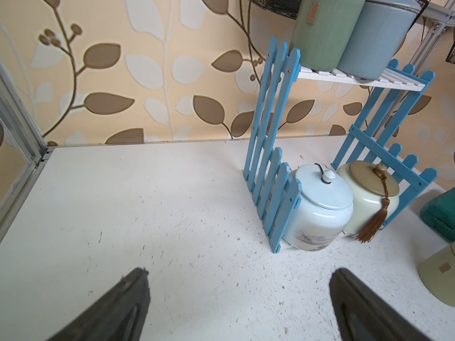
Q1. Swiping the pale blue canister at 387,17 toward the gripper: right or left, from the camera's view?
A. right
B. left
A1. B. left

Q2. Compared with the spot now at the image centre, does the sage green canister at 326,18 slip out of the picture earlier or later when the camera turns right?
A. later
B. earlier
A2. A. later

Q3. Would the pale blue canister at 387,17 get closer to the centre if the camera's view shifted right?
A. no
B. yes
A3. B. yes

